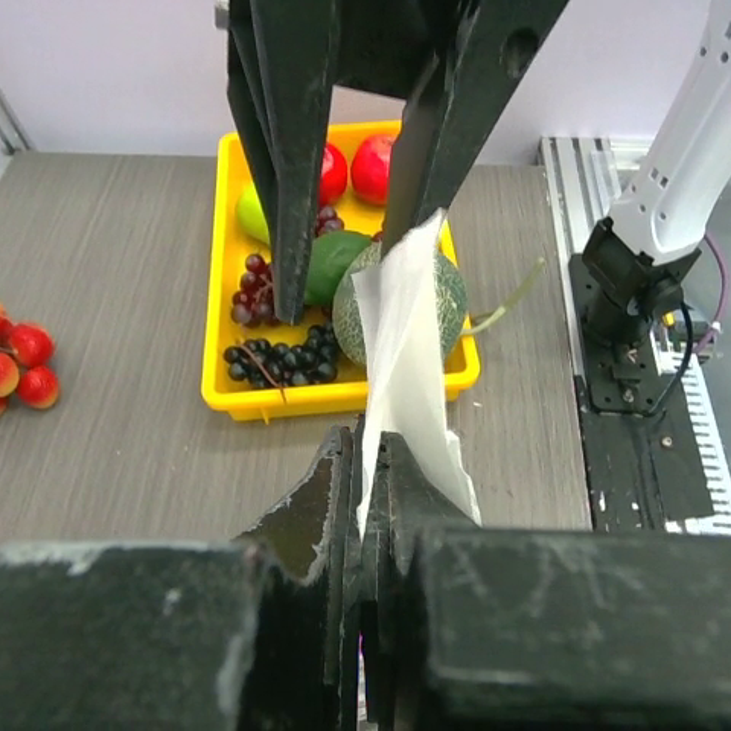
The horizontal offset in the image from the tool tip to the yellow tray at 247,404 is 10.9 centimeters left.
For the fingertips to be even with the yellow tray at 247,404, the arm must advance 22.8 centimeters.
